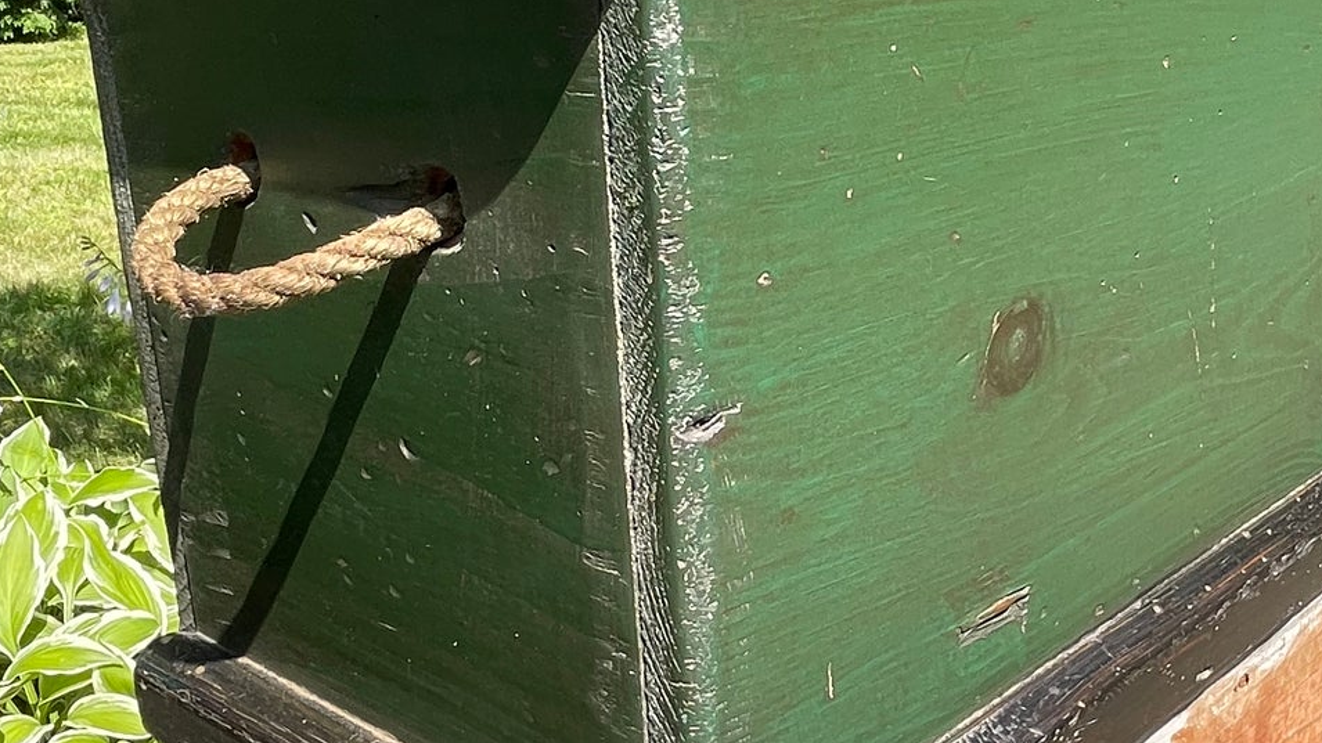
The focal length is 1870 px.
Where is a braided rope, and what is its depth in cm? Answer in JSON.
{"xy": [263, 274], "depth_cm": 68.7}
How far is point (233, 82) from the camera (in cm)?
80.8
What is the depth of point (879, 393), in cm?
74.5
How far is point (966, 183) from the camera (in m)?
0.779
